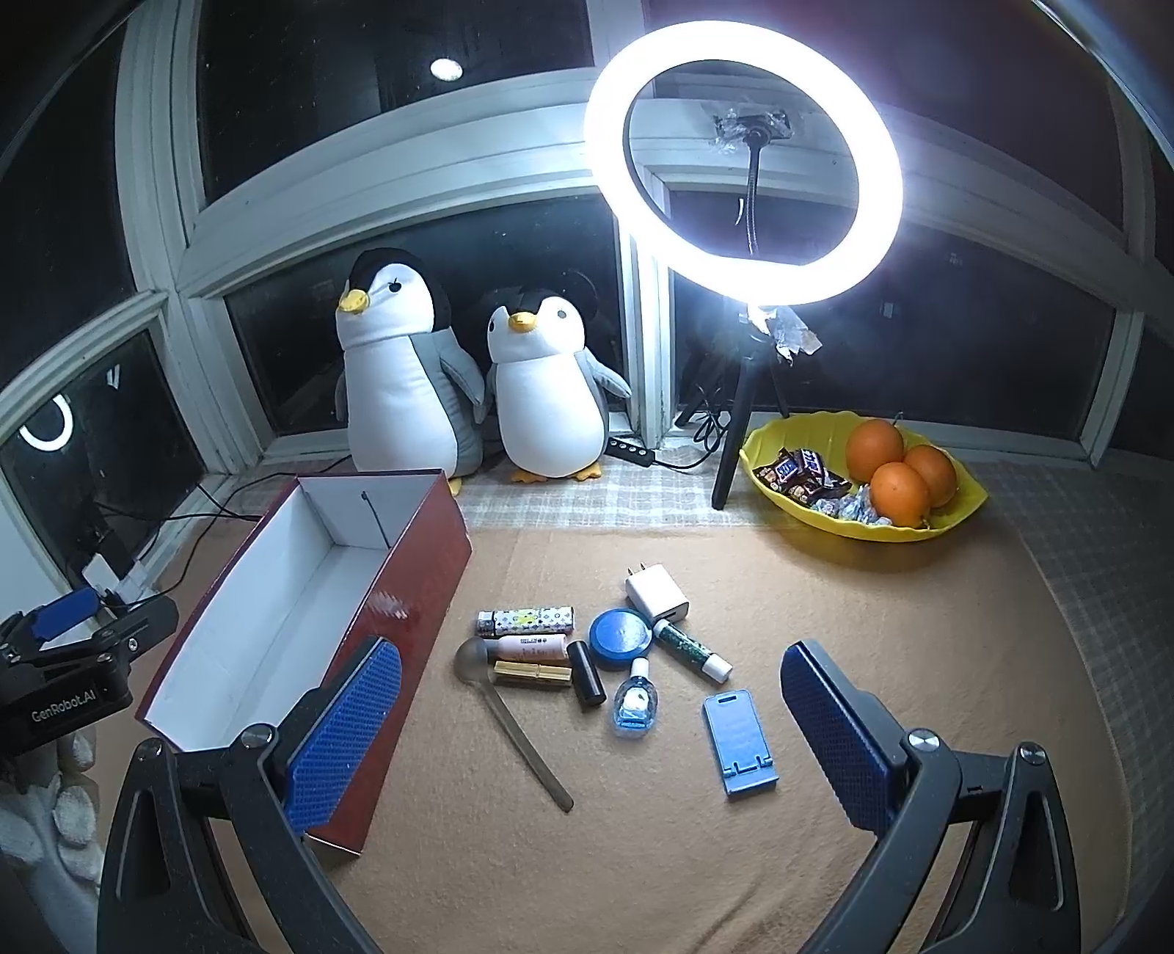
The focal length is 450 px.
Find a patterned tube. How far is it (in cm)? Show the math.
Pixel: (524, 622)
Edges: (476, 625), (575, 620)
Apparent size = √((575 - 476)² + (625 - 620)²) = 99 px
True size ≈ 8.3 cm
Depth = focal length · true size / apparent size = 450 · 8.3 / 99 = 37.7 cm
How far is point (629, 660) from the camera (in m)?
0.326
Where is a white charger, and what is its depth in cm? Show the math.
Pixel: (656, 592)
Edges: (636, 572), (675, 622)
Apparent size = √((675 - 636)² + (622 - 572)²) = 63 px
True size ≈ 5.3 cm
Depth = focal length · true size / apparent size = 450 · 5.3 / 63 = 37.9 cm
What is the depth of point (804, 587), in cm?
36.7
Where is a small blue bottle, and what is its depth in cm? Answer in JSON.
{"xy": [633, 704], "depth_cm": 28.9}
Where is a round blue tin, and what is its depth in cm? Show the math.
Pixel: (618, 637)
Edges: (592, 655), (645, 620)
Apparent size = √((645 - 592)² + (655 - 620)²) = 64 px
True size ≈ 5.0 cm
Depth = focal length · true size / apparent size = 450 · 5.0 / 64 = 35.2 cm
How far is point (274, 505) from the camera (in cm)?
37.5
